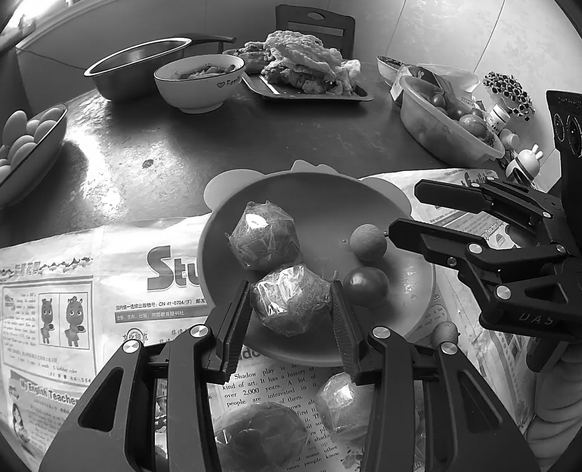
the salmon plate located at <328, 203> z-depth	18 centimeters
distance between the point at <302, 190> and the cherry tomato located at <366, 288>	9 centimeters
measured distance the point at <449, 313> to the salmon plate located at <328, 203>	14 centimeters
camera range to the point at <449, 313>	16 centimeters
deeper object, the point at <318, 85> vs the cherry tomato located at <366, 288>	the point at <318, 85>
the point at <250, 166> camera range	21 centimeters
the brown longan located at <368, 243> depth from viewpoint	15 centimeters
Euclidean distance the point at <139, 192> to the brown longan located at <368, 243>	19 centimeters
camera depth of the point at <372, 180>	18 centimeters
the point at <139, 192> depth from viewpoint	17 centimeters
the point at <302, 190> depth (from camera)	17 centimeters
